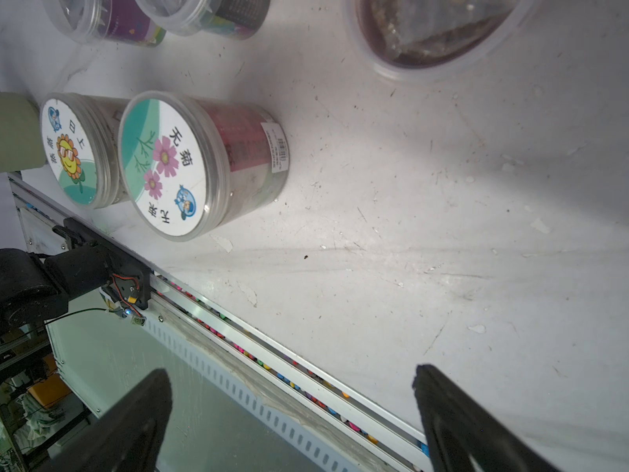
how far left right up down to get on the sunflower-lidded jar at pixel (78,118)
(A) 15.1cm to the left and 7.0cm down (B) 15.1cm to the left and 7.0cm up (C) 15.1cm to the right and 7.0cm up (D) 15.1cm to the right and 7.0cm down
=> B
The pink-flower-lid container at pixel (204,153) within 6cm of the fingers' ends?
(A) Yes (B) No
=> B
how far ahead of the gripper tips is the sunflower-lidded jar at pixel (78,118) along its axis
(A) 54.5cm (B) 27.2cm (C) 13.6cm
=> C
